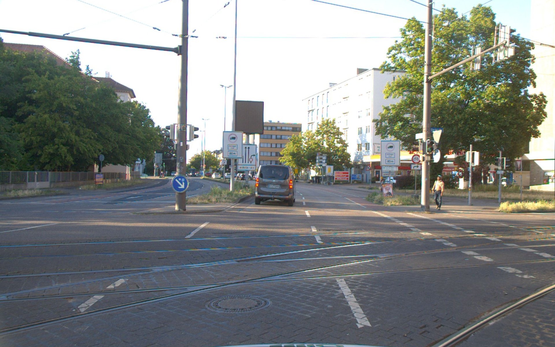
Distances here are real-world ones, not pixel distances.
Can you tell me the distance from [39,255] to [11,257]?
0.50 metres

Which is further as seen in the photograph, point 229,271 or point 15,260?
point 15,260

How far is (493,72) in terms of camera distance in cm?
3551

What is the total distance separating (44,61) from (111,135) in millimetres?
10741

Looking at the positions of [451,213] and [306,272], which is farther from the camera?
[451,213]

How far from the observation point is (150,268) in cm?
778

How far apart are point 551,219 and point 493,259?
12575 millimetres

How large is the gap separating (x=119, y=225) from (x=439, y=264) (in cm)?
898

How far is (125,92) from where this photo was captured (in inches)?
2696

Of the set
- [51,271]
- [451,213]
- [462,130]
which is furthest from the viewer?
[462,130]

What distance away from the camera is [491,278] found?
742 centimetres

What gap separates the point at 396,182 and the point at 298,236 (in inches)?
1529

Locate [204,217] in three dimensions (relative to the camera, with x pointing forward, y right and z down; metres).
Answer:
(16.16, -2.69, 1.54)

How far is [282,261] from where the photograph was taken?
8.56 metres

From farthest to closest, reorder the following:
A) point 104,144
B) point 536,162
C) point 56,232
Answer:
point 536,162 > point 104,144 > point 56,232

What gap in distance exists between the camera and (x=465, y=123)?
115 feet

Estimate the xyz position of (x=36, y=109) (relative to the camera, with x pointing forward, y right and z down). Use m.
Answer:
(42.21, -22.17, -5.31)

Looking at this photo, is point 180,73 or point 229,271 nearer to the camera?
point 229,271

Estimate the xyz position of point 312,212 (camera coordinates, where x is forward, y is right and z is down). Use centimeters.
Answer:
(1984, 129, 170)

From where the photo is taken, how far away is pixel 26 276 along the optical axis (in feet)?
22.8

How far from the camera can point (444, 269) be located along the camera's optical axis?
8067 mm

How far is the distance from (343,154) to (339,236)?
67228mm

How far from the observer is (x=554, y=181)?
202ft
